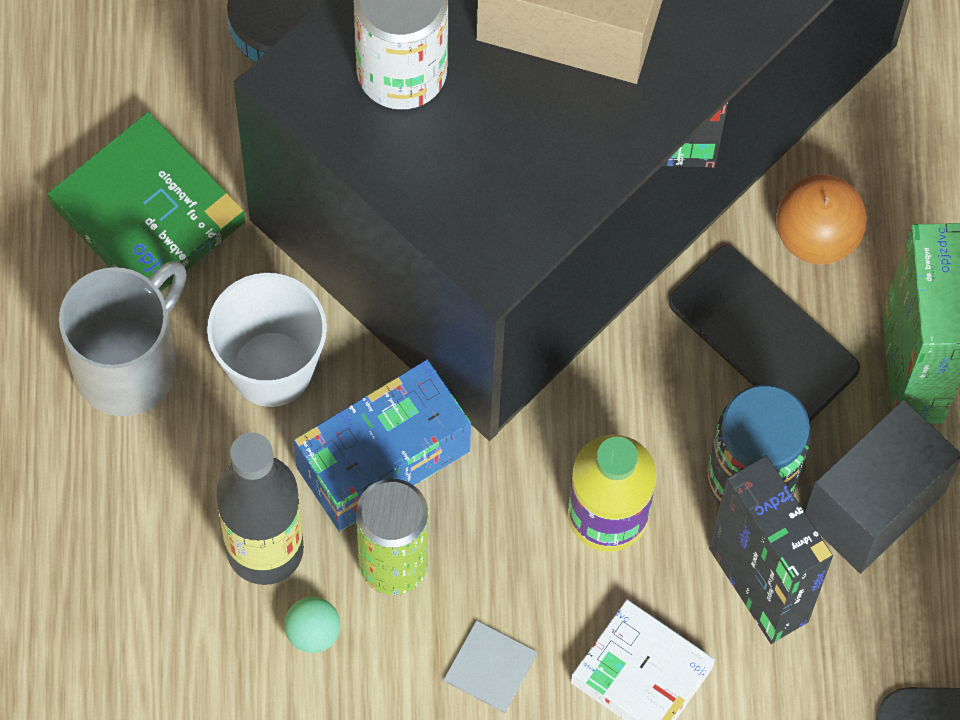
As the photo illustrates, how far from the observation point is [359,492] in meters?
2.71

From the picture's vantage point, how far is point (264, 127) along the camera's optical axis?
2632mm

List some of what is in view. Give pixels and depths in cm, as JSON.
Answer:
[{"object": "ball", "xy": [312, 625], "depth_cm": 269.9}]

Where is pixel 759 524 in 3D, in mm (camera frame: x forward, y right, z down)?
(2590, 202, 119)

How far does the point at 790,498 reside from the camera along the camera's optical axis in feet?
8.52

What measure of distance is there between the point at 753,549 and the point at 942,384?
20.8cm

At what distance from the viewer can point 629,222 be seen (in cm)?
285.0

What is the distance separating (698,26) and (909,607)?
0.48m

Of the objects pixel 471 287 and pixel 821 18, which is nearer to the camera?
pixel 471 287

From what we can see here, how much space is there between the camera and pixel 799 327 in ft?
9.26

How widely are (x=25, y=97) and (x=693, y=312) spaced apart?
0.57 m

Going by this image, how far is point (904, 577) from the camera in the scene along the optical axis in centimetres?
276.3

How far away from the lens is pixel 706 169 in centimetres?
286.7

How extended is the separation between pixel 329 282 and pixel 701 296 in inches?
11.58

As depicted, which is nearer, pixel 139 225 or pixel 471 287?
pixel 471 287

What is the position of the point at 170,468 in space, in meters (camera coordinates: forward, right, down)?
(2.784, -0.241, 0.084)

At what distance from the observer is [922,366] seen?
8.788ft

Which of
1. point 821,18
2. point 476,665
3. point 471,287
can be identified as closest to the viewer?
point 471,287
